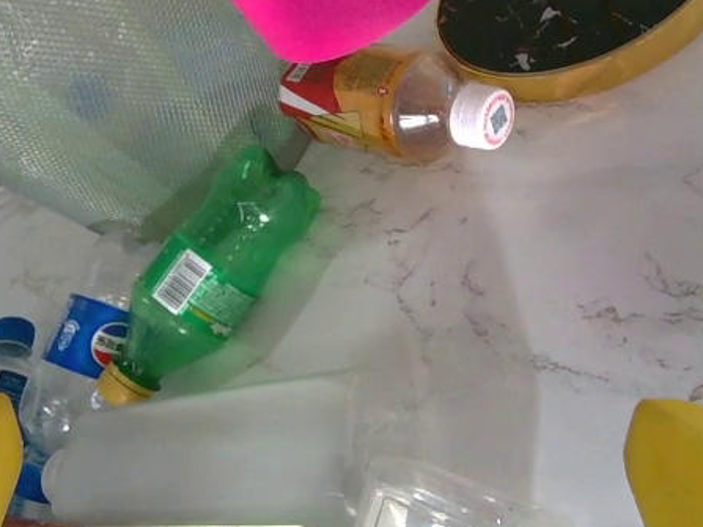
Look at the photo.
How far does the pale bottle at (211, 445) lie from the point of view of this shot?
25.4 centimetres
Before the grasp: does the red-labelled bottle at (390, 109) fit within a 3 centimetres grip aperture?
nope
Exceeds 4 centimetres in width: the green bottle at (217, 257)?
yep
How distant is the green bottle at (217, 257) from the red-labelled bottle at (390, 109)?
11.8 centimetres
